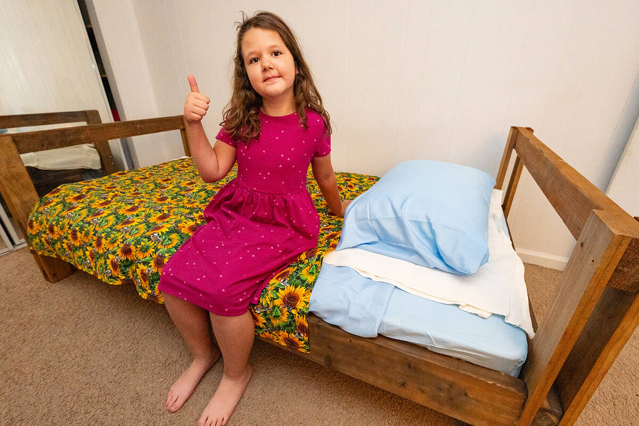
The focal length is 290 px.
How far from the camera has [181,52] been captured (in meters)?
1.95

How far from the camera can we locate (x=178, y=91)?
6.93 feet

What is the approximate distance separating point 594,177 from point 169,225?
71.3 inches

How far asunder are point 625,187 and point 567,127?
1.11 feet

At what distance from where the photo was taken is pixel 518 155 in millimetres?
1121

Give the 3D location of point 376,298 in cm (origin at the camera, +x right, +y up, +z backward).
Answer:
(14, -21, -71)

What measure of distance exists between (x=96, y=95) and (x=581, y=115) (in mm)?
2849

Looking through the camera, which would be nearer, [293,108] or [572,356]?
[572,356]

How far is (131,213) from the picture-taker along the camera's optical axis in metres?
1.17

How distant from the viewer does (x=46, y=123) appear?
1899 millimetres

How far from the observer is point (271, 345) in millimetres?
1106

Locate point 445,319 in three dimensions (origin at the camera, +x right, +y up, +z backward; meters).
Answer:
(0.29, -0.24, -0.66)

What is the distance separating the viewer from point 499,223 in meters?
1.04

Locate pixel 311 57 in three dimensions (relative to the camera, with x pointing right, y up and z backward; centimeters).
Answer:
(-5, 87, -163)

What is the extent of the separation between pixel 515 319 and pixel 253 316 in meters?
0.64

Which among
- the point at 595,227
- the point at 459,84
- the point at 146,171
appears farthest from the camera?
the point at 146,171

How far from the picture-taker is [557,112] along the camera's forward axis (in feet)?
4.20

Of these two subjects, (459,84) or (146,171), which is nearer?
(459,84)

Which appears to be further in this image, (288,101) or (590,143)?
(590,143)

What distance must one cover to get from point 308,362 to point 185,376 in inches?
15.8

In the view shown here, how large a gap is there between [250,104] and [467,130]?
3.64ft

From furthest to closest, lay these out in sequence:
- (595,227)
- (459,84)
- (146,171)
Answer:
1. (146,171)
2. (459,84)
3. (595,227)

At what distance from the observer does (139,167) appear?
7.63 ft
